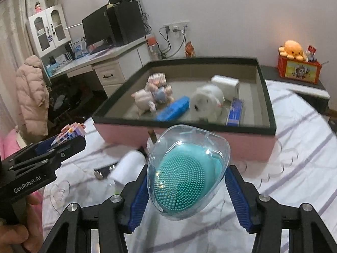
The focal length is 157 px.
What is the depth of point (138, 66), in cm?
116.0
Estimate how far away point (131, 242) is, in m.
0.13
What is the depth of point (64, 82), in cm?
137.2
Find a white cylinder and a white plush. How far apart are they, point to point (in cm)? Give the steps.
White cylinder: at (129, 166), depth ≈ 16.7 cm
White plush: at (207, 103), depth ≈ 22.5 cm
Offset across the image ≈ 12.6 cm
Depth offset = 22.5 − 16.7 = 5.8 cm
Distance = √(offset across the image² + depth offset²) = √(12.6² + 5.8²) = 13.9 cm
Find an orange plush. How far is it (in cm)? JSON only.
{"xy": [292, 49], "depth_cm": 77.7}
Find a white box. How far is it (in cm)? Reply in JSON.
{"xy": [225, 83], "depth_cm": 26.5}
